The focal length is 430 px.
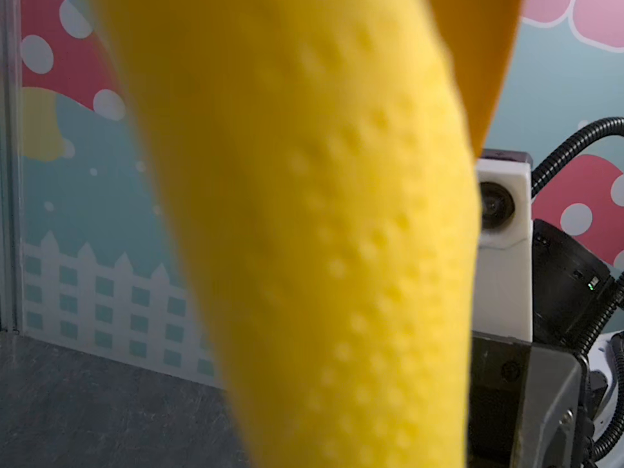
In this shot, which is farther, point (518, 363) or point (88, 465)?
point (88, 465)

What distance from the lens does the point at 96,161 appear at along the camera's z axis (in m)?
0.739

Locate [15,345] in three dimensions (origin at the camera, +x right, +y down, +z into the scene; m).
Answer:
(-0.444, 0.164, 0.784)

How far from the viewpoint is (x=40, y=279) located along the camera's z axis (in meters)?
0.831

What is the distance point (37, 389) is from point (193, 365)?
20.9cm

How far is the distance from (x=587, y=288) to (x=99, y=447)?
2.076 feet

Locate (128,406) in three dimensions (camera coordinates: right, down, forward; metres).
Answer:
(-0.255, 0.236, 0.699)

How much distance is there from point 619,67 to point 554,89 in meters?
0.089

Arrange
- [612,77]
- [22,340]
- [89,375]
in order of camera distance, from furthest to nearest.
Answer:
[22,340] > [89,375] > [612,77]

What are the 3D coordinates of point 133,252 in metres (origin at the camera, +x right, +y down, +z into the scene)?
(-0.273, 0.028, 0.773)

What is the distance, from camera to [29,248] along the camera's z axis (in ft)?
2.675

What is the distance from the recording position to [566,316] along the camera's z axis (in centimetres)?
23.1

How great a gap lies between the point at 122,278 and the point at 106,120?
0.239 m

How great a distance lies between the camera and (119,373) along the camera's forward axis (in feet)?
2.487

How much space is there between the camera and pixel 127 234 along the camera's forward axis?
2.512 ft

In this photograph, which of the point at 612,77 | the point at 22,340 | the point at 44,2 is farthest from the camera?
the point at 22,340

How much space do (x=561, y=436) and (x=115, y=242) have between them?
0.748m

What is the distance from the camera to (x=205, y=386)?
757 millimetres

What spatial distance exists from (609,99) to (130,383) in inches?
31.95

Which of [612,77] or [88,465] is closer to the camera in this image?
[612,77]

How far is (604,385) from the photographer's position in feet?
0.998

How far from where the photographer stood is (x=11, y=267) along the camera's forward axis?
81.9 centimetres
